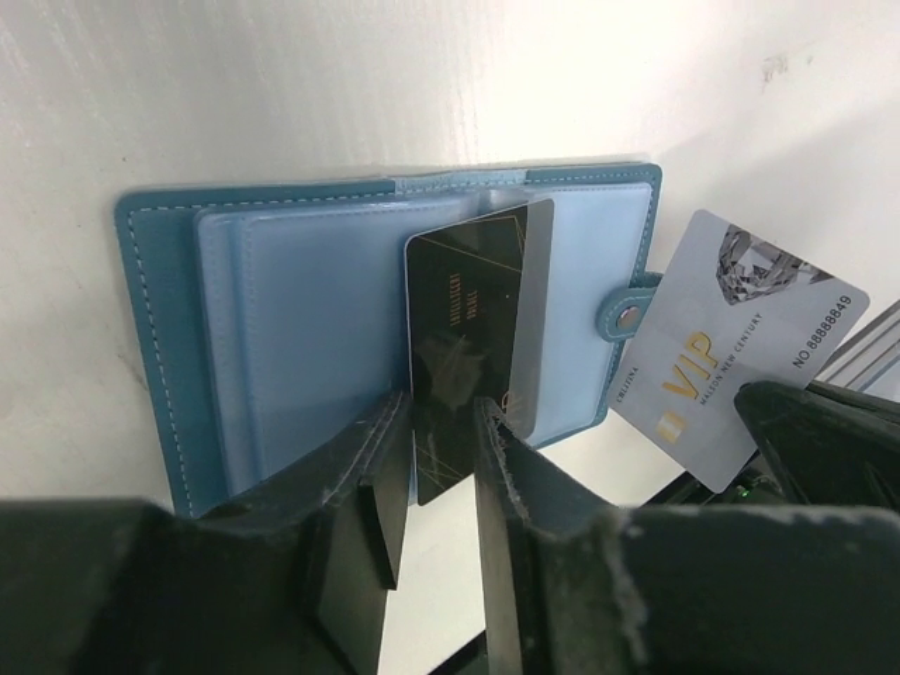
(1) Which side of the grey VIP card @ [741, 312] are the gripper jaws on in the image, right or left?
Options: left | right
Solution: left
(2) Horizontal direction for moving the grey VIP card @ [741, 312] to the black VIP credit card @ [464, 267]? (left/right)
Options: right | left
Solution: left
